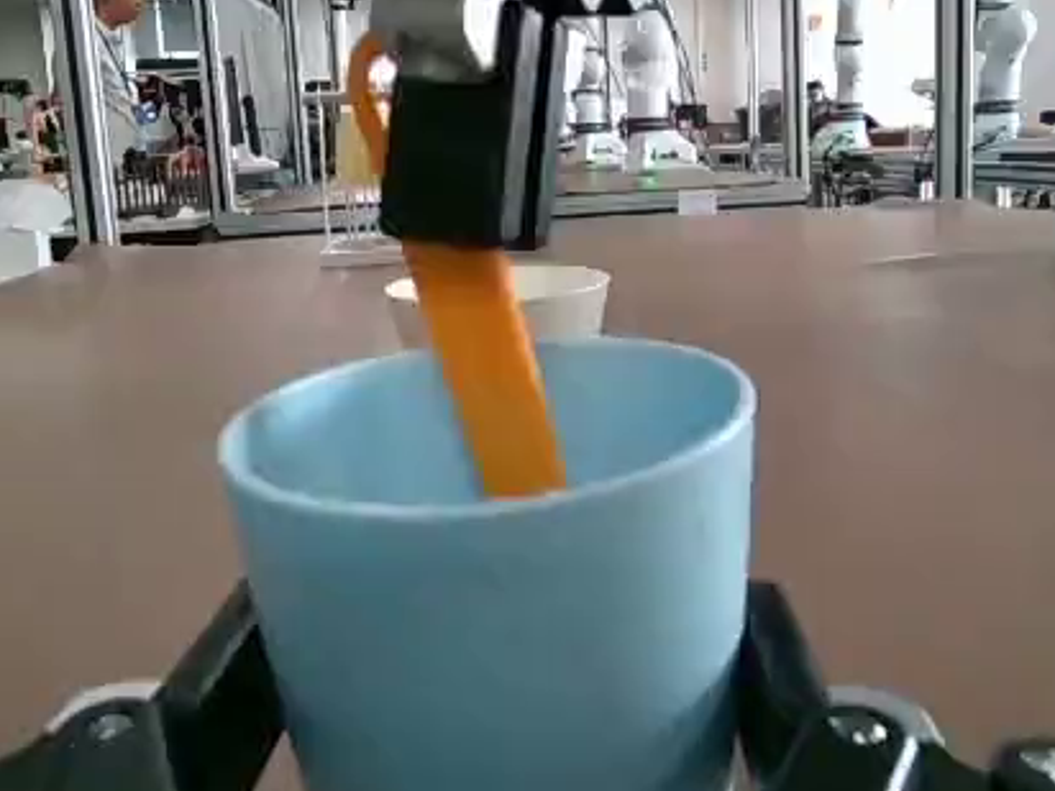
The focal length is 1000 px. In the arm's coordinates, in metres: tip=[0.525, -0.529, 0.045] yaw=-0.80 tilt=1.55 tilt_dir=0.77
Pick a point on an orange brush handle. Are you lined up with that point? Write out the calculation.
Orange brush handle: pixel (485, 357)
Spot straight below the gripper: (517, 612)
Error right in the picture ≈ -0.001 m
Error up in the picture ≈ -0.004 m
Picture right, in the arm's axes = (cos(yaw), sin(yaw)) = (cos(-0.80), sin(-0.80)) = (0.697, -0.717)
Picture up, in the arm's axes = (-sin(yaw), cos(yaw)) = (0.717, 0.697)
Move = error right · picture right + error up · picture up = -0.001 · (0.697, -0.717) + (-0.004) · (0.717, 0.697) = (-0.004, -0.002) m
Target = tip + move = (0.525, -0.529) + (-0.004, -0.002) = (0.521, -0.531) m
Length of the move = √((-0.004)² + (-0.002)²) = 0.004 m
Lined up (within 0.02 m)? 0.004 < 0.02, so yes
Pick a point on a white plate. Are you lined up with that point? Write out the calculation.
White plate: pixel (551, 300)
Spot straight below the gripper: (517, 612)
Error right in the picture ≈ -0.006 m (measured in the arm's xy plane; from this camera angle, the point appears right of the landing spot)
Error up in the picture ≈ 0.334 m
Picture right, in the arm's axes = (cos(yaw), sin(yaw)) = (cos(-0.80), sin(-0.80)) = (0.697, -0.717)
Picture up, in the arm's axes = (-sin(yaw), cos(yaw)) = (0.717, 0.697)
Move = error right · picture right + error up · picture up = -0.006 · (0.697, -0.717) + 0.334 · (0.717, 0.697) = (0.235, 0.237) m
Target = tip + move = (0.525, -0.529) + (0.235, 0.237) = (0.760, -0.292) m
Length of the move = √(0.235² + 0.237²) = 0.334 m
Lined up (within 0.02 m)? 0.334 ≥ 0.02, so no
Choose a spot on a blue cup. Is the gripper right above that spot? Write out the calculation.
Blue cup: pixel (505, 625)
Spot straight below the gripper: (517, 612)
Error right in the picture ≈ 0.004 m
Error up in the picture ≈ -0.052 m
Picture right, in the arm's axes = (cos(yaw), sin(yaw)) = (cos(-0.80), sin(-0.80)) = (0.697, -0.717)
Picture up, in the arm's axes = (-sin(yaw), cos(yaw)) = (0.717, 0.697)
Move = error right · picture right + error up · picture up = 0.004 · (0.697, -0.717) + (-0.052) · (0.717, 0.697) = (-0.034, -0.039) m
Target = tip + move = (0.525, -0.529) + (-0.034, -0.039) = (0.491, -0.568) m
Length of the move = √((-0.034)² + (-0.039)²) = 0.052 m
Lined up (within 0.02 m)? 0.052 ≥ 0.02, so no
